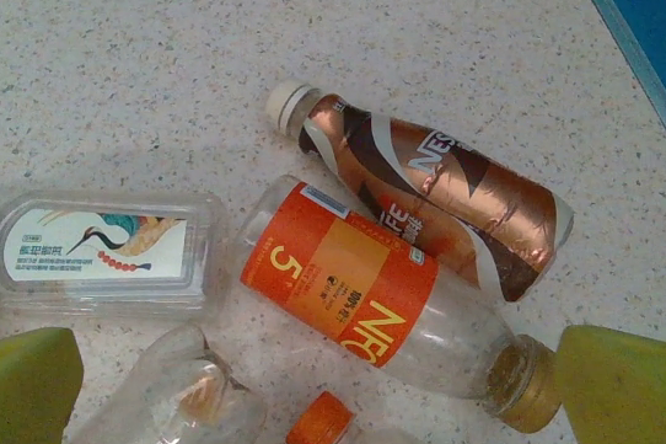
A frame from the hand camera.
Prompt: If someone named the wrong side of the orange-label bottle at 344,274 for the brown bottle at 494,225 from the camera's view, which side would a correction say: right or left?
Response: right

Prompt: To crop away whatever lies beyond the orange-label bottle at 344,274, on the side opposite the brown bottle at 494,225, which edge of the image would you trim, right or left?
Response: left

